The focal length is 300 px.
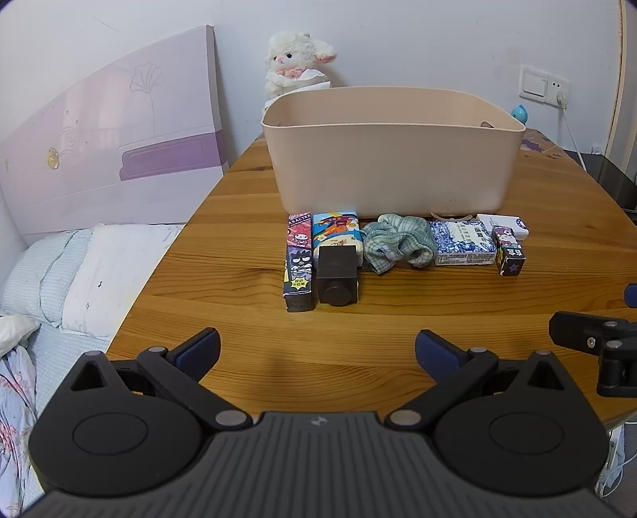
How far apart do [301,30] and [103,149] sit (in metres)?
0.698

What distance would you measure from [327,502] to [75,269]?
1145 mm

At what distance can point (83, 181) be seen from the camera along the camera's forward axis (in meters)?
0.792

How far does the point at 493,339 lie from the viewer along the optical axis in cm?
21.1

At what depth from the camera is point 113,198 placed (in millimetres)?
821

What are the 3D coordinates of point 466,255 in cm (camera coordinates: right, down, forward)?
(14.1, -0.4, 26.3)

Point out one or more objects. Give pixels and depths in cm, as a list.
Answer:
- wooden table (457, 318): 23.1 cm
- black cube (337, 273): 23.8 cm
- beige bin (392, 159): 27.1 cm
- blue-patterned tissue pack (464, 243): 26.6 cm
- long cartoon box (299, 259): 26.6 cm
- green scrunchie (400, 243): 24.8 cm

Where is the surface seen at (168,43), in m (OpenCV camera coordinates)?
(-0.399, -0.567, 0.550)

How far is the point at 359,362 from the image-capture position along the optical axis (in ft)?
0.700

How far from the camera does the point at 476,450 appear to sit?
1.76 inches

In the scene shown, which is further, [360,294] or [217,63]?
[217,63]

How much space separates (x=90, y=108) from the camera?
2.121 feet

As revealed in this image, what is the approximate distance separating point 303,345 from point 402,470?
18.9cm

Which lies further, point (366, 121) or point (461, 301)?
point (366, 121)

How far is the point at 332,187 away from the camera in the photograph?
0.300m

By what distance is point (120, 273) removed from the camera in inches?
29.35

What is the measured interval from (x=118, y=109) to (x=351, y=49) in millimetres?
678

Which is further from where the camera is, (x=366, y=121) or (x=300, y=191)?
(x=366, y=121)
